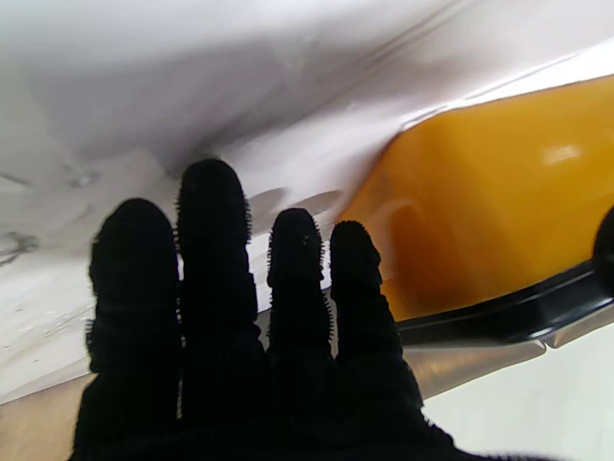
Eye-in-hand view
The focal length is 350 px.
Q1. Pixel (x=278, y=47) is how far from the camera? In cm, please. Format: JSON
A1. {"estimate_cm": 6.8}

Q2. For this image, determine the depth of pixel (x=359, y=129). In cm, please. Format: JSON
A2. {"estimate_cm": 11.0}

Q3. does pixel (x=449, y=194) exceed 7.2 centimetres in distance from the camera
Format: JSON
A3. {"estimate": true}

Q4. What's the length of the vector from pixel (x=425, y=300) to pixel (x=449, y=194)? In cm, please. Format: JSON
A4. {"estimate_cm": 4.0}

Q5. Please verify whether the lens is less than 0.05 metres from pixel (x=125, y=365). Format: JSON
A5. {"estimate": false}

